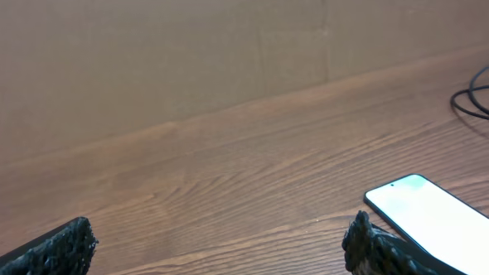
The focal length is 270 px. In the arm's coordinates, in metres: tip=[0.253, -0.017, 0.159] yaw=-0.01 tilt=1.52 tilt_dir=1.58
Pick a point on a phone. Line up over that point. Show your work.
Phone: at (428, 215)
Spot straight below the gripper: below the picture
Offset right in the picture ≈ 0.176 m
Offset up in the picture ≈ 0.129 m
Picture right, in the arm's axes = (cos(yaw), sin(yaw)) = (cos(-0.01), sin(-0.01)) = (1.000, -0.010)
Picture up, in the arm's axes = (-sin(yaw), cos(yaw)) = (0.010, 1.000)
Move = offset right · picture right + offset up · picture up = 0.176 · (1.000, -0.010) + 0.129 · (0.010, 1.000) = (0.177, 0.127) m
New position = tip + move = (0.253, -0.017) + (0.177, 0.127) = (0.430, 0.110) m
Length of the move = √(0.177² + 0.127²) = 0.218 m
Lined up to begin with (within 0.02 m)? 0.218 ≥ 0.02, so no
